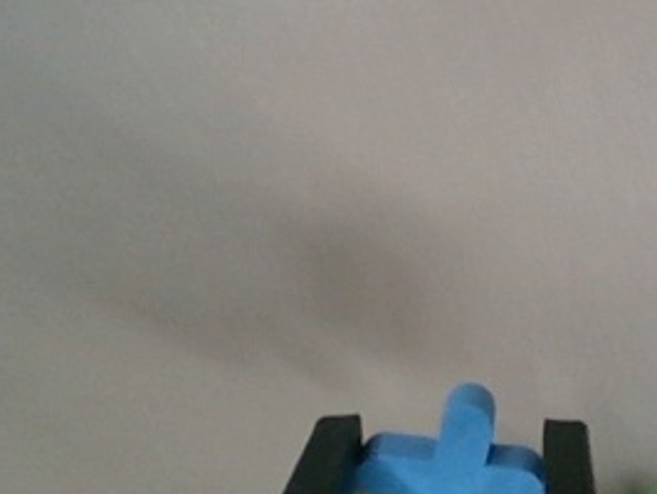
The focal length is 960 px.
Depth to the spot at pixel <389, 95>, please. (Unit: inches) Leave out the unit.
8
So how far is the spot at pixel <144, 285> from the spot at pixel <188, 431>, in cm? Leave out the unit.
3
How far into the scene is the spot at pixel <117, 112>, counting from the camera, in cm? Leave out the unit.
21
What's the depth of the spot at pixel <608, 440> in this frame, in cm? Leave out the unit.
21
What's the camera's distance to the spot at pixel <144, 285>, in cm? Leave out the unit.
22
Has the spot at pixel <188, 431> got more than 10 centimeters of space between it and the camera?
Yes.
